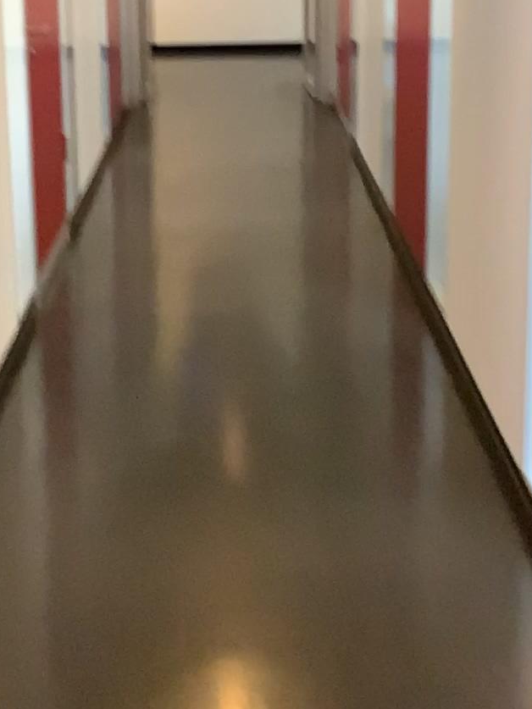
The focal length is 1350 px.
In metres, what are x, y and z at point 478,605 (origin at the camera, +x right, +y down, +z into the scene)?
(0.46, 0.54, 3.08)

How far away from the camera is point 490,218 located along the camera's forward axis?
3.90 m

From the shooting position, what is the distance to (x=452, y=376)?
4.32 m

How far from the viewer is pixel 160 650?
290cm

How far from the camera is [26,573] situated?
3196mm

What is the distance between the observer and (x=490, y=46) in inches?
150

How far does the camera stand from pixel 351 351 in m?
4.55

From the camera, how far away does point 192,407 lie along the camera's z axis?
4117 millimetres

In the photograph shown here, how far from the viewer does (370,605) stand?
308 cm

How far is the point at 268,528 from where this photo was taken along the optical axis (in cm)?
341
